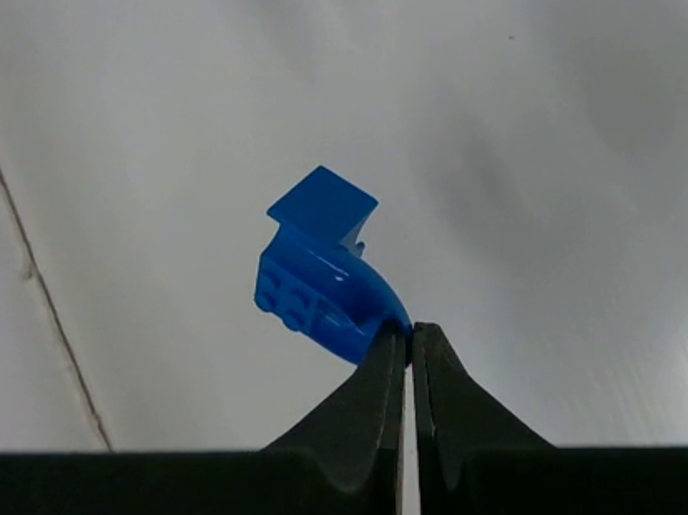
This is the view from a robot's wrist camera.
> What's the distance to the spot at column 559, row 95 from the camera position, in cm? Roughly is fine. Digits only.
29
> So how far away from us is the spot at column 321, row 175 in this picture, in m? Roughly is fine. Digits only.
0.14
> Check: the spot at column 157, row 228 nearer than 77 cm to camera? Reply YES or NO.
YES
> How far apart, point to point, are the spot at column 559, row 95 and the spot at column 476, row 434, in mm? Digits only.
237
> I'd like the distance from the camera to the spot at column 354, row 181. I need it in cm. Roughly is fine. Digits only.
34
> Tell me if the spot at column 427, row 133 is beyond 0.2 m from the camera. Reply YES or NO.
YES
